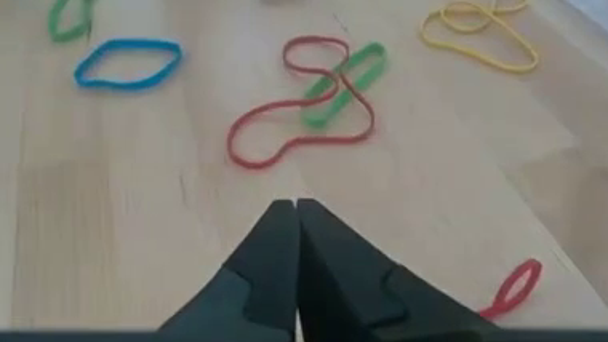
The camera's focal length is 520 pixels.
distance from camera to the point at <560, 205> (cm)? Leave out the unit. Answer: 25.4
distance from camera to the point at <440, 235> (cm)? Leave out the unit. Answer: 24.2
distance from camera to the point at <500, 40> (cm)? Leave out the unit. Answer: 33.7
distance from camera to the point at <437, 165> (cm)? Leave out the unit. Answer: 26.9
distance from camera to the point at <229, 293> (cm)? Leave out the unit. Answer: 6.6
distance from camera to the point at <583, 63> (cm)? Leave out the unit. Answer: 32.3
